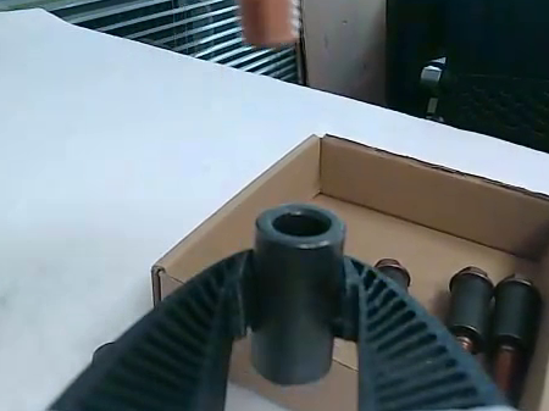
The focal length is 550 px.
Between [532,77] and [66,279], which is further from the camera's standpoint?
[532,77]

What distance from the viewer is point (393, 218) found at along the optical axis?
326 mm

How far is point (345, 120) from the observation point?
1.443 ft

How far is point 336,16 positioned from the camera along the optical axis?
125.0 cm

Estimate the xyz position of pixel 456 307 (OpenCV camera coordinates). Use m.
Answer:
(0.081, 0.046, 0.243)

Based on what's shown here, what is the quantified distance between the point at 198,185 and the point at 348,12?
1063 mm

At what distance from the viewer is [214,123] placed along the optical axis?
42.8 cm

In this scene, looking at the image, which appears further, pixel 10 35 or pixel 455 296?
pixel 10 35

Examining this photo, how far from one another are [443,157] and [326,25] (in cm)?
91.3

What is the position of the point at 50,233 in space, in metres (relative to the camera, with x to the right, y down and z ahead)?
(-0.121, 0.015, 0.311)

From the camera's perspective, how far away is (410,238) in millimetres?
310

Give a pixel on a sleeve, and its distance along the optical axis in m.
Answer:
(298,254), 0.112 m

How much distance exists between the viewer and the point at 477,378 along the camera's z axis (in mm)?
87

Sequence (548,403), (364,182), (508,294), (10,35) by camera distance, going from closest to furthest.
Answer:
(548,403)
(508,294)
(364,182)
(10,35)

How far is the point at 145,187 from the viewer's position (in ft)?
1.157

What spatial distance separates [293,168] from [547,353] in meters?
0.166

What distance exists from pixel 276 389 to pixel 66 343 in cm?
9.5

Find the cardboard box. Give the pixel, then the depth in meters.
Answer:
[437, 195], 0.308 meters

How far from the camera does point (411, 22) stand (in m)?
1.611
